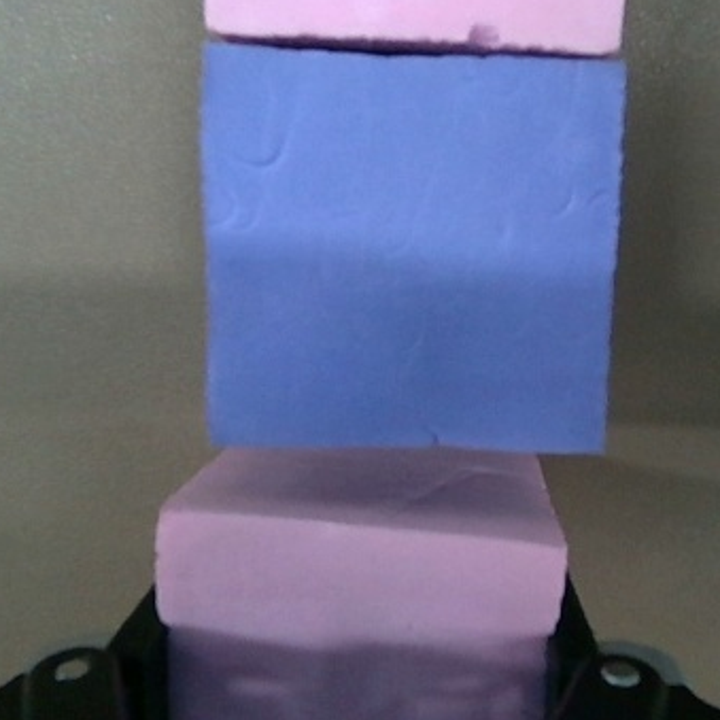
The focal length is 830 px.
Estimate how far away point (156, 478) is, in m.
0.183
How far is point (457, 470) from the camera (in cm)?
14.0
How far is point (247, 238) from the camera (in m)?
0.115
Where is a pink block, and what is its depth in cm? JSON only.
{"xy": [360, 600], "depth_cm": 11.7}
